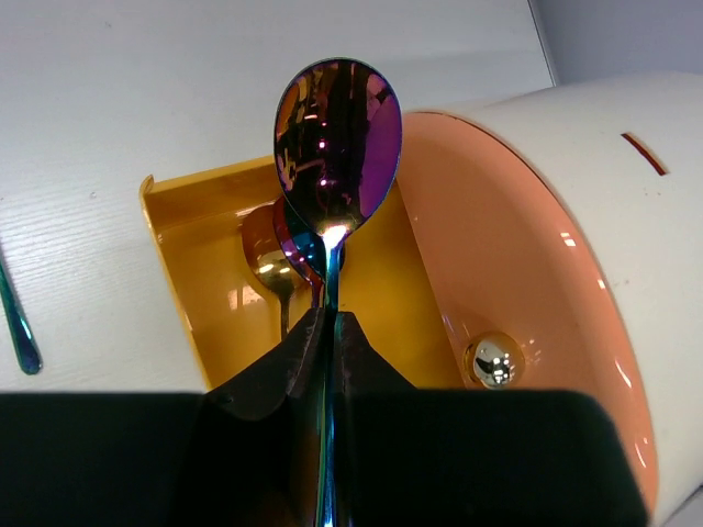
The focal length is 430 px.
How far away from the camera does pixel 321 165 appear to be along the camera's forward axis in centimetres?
12.8

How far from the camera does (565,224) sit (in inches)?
5.20

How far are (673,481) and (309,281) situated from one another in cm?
16.9

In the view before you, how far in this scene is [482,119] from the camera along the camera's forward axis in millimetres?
158

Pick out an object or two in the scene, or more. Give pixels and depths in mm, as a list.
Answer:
- open orange drawer (188, 253): 228 mm
- gold spoon (267, 269): 229 mm

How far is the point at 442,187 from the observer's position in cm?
17.4

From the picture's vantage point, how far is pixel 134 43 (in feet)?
1.047

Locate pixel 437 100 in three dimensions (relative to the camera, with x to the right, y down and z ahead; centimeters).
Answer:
(8.9, -16.6, 41.8)

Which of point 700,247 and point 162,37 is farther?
point 162,37

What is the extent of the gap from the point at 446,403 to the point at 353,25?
1.400 feet

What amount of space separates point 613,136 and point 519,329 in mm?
81

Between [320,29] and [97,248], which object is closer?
[97,248]

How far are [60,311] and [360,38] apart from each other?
0.333 meters

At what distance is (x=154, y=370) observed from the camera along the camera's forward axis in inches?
11.99

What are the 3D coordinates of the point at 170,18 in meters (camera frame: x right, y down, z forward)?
(-0.137, -0.197, 0.331)

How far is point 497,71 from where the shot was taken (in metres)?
0.450

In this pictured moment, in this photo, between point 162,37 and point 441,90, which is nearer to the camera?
point 162,37

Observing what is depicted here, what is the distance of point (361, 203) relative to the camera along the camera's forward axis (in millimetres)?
131
